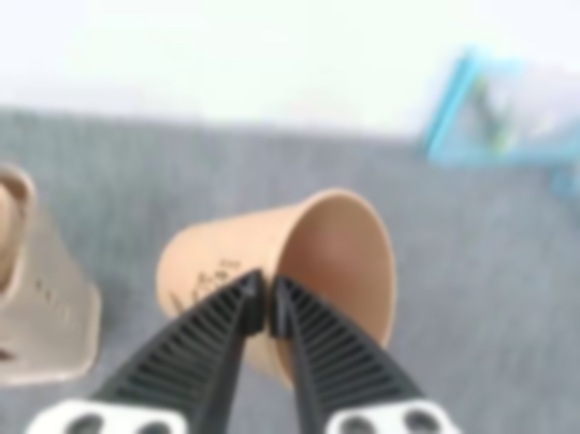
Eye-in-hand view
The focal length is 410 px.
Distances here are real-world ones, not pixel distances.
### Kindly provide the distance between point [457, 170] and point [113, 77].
14.9 in

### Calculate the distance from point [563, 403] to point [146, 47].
19.1 in

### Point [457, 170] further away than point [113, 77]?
yes

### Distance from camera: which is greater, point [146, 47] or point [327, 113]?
point [327, 113]

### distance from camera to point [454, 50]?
15.5 in

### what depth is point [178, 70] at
15.3 in

